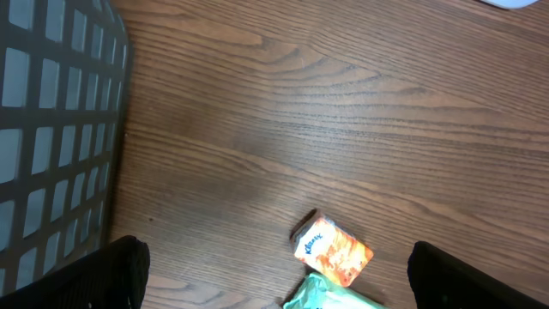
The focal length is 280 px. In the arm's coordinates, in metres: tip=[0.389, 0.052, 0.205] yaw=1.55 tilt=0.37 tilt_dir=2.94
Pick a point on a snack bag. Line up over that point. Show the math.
Snack bag: at (328, 249)
Spot straight below the gripper: (260, 167)
Offset right in the image ≈ 0.072 m
Offset up in the image ≈ -0.083 m
Image right, in the arm's axes = (cos(yaw), sin(yaw)) = (cos(1.55), sin(1.55)) = (0.021, 1.000)
Image up, in the arm's axes = (-sin(yaw), cos(yaw)) = (-1.000, 0.021)
Move = offset right * image right + offset up * image up = 0.072 * (0.021, 1.000) + (-0.083) * (-1.000, 0.021) = (0.085, 0.070) m
New position = tip + move = (0.389, 0.052) + (0.085, 0.070) = (0.474, 0.122) m
Distance to move = sqrt(0.085^2 + 0.070^2) = 0.110 m
Lined up before the move (within 0.02 m)? 0.110 >= 0.02, so no
